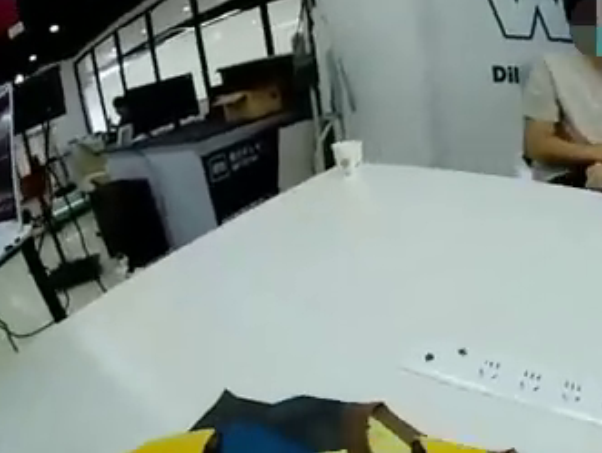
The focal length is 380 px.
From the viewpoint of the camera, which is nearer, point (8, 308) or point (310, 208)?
point (310, 208)

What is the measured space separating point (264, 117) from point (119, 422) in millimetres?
2215

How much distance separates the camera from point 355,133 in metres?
2.554

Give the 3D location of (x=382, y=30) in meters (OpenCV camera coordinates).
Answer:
(0.502, -1.239, 2.148)

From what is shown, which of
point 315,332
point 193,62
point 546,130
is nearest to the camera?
point 315,332

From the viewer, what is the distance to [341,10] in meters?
2.225

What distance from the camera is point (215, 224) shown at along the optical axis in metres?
2.226

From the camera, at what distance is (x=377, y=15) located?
6.964ft

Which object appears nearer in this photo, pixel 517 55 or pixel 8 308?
pixel 517 55

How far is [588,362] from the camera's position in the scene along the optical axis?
282 mm

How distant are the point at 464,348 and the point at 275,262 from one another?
1.021 feet

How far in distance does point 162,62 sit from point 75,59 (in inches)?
92.03

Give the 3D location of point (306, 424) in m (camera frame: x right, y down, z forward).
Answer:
(0.004, 0.161, 0.283)

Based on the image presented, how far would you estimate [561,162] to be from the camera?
911 mm

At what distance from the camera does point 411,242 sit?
56.2cm

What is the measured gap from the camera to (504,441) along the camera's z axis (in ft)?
0.777

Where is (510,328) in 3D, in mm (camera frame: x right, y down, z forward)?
(222, 103, 354)

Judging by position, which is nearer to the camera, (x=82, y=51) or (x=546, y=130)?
(x=546, y=130)

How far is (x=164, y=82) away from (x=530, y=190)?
262.2cm

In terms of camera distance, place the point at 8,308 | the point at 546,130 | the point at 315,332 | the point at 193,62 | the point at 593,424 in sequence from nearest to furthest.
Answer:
1. the point at 593,424
2. the point at 315,332
3. the point at 546,130
4. the point at 8,308
5. the point at 193,62

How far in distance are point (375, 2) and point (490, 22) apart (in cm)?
72.5

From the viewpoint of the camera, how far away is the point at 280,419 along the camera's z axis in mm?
291

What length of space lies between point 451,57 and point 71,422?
258.5cm
